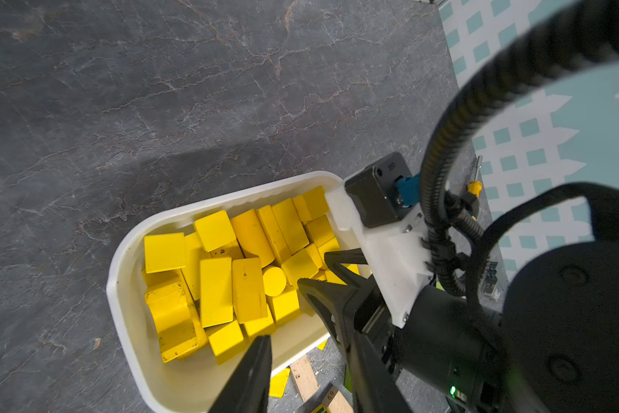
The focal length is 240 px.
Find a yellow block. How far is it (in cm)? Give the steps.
Pixel: (164, 246)
Endpoints: (163, 234), (166, 270)
Size in pixels = sqrt((166 - 163)^2 + (270 - 234)^2) = 36 px
True size: about 3.0 cm
Distance = focal length * true size / size in pixels = 240 * 3.0 / 36 = 20.0 cm
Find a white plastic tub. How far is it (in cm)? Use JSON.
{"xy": [180, 388], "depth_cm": 21.3}
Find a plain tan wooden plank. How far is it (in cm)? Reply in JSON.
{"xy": [302, 371], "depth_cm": 29.7}
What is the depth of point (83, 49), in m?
0.23
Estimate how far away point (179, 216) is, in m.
0.21
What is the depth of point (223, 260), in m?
0.25
